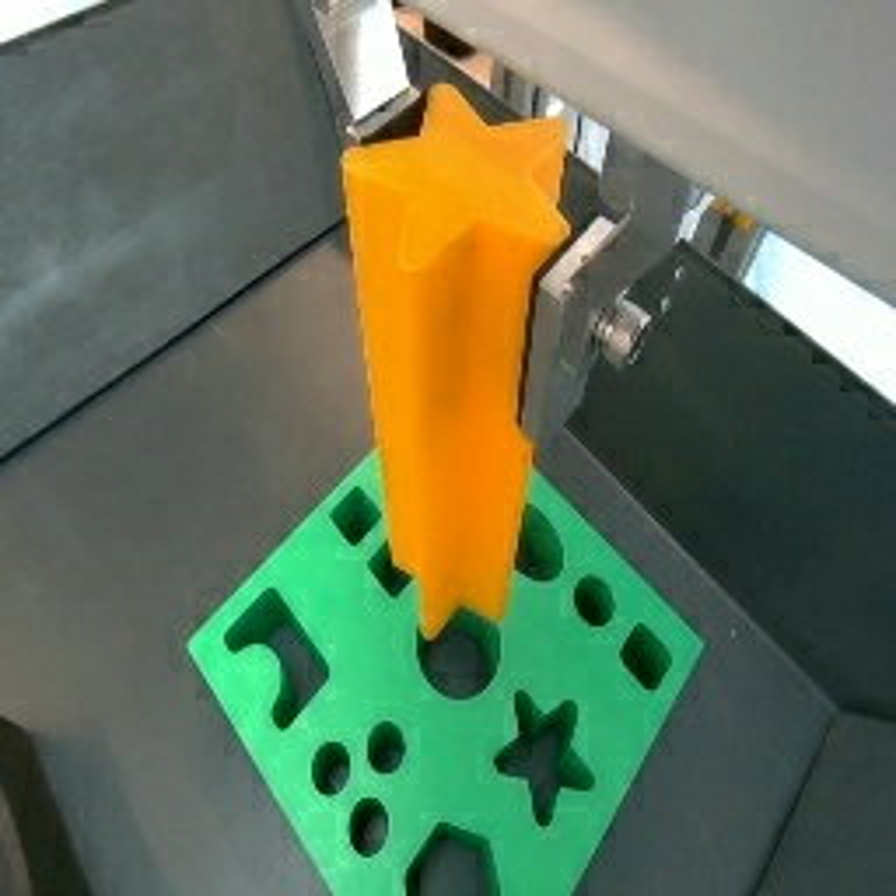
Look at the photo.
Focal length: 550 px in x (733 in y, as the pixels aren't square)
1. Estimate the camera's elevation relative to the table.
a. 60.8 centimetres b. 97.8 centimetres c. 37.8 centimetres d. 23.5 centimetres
c
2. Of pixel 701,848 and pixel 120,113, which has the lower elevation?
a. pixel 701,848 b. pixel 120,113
a
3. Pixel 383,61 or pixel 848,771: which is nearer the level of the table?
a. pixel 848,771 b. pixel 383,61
a
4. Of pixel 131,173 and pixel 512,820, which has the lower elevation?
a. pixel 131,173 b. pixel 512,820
b
